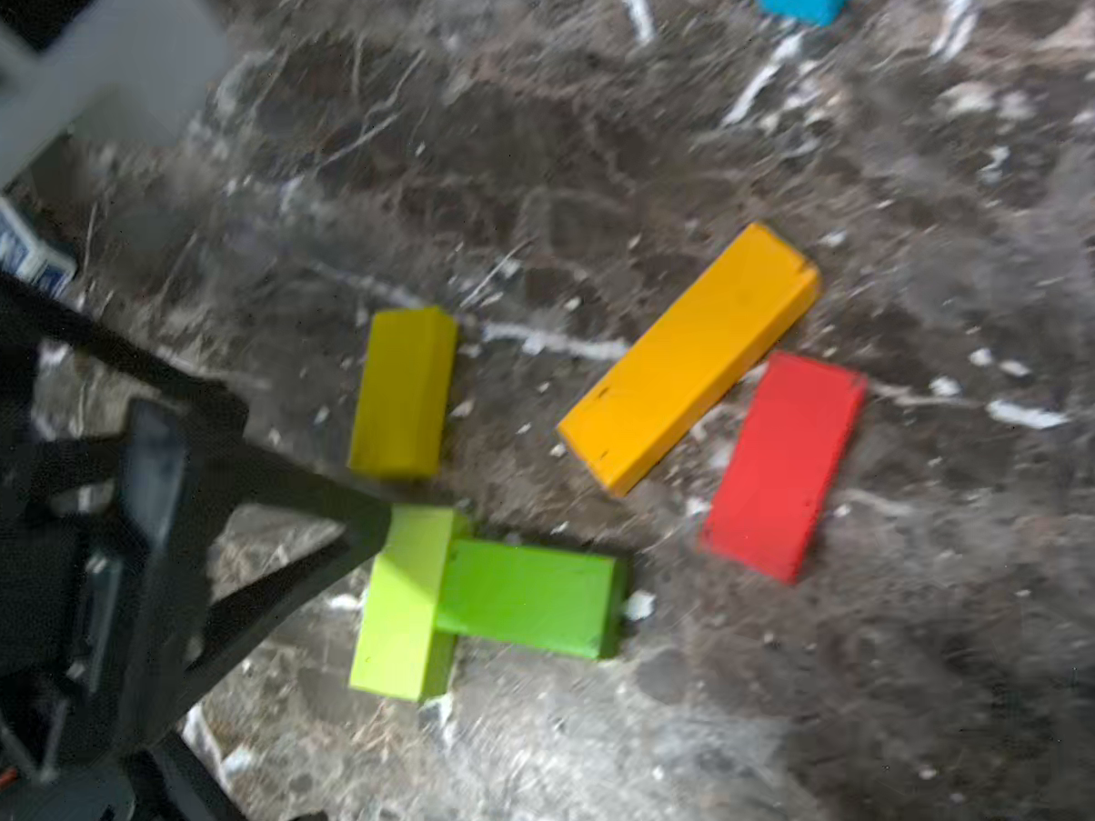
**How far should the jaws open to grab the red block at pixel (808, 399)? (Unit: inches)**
Close to 1 in.

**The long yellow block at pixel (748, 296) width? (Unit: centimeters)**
3 cm or so.

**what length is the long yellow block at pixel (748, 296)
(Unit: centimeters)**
Roughly 9 cm.

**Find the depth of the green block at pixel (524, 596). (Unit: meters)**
Its depth is about 0.20 m.

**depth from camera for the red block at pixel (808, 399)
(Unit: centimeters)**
Around 18 cm.

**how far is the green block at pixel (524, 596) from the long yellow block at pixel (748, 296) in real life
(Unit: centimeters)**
It comes to 11 cm.

